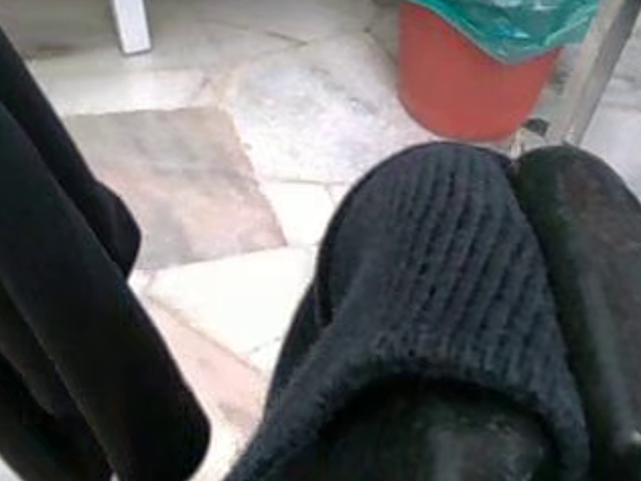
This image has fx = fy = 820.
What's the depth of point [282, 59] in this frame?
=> Roughly 45.5 in from the viewpoint.
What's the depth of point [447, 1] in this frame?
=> Roughly 35.4 in from the viewpoint.
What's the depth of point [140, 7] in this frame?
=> Roughly 43.0 in from the viewpoint.
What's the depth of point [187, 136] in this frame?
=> Roughly 41.9 in from the viewpoint.
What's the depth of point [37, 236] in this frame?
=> Roughly 13.9 in from the viewpoint.
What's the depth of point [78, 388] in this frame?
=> Roughly 15.9 in from the viewpoint.
